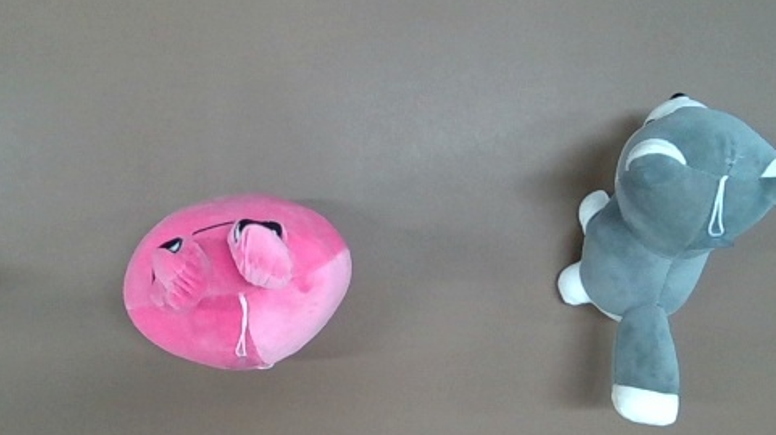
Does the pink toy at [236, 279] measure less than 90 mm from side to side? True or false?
false

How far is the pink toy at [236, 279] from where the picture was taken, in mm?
I'd estimate 450 mm.

